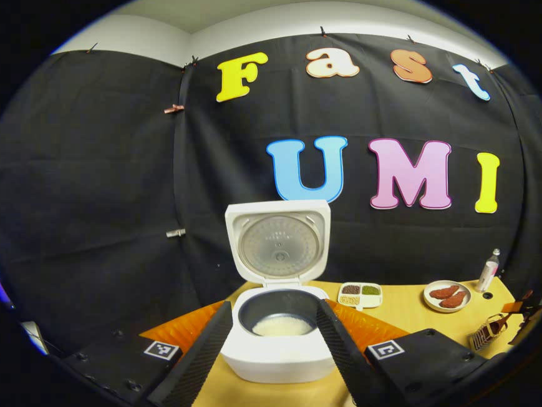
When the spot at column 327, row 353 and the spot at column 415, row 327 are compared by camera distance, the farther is the spot at column 415, row 327.
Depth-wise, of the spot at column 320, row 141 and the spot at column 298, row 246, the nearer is the spot at column 298, row 246.
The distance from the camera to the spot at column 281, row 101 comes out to 765mm.
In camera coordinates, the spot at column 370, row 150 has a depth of 670mm.
